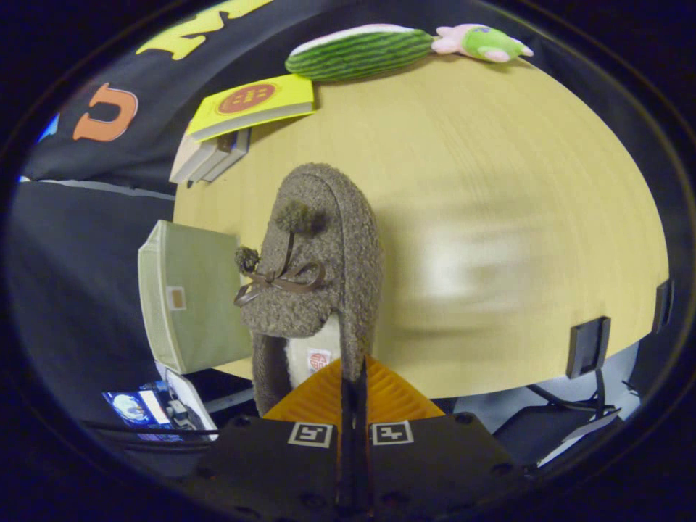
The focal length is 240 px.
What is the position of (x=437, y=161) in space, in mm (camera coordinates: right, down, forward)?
(113, -148, 265)

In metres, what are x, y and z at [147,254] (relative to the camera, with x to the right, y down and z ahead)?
(-0.452, -0.022, 0.395)

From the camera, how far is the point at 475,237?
0.24 meters

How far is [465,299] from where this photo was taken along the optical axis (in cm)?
23.4

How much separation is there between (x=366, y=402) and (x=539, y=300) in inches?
8.78

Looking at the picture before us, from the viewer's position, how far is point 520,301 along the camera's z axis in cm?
20.1

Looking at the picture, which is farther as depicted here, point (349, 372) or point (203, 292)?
point (203, 292)

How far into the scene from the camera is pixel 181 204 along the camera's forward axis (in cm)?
67.7

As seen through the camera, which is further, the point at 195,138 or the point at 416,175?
the point at 195,138

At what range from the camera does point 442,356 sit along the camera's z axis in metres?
0.24

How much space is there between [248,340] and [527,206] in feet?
1.63

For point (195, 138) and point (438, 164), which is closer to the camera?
point (438, 164)

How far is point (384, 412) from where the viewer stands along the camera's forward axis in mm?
78

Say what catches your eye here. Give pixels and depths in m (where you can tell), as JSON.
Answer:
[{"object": "pale green storage box", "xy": [188, 296], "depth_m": 0.313}, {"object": "desk", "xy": [504, 180], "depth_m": 0.220}, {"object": "fuzzy brown slipper", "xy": [315, 269]}]

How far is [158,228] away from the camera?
29.6 centimetres

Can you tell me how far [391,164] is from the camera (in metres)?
0.30

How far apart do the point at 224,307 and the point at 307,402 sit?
0.35 metres

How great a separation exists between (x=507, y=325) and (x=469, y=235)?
0.398 ft
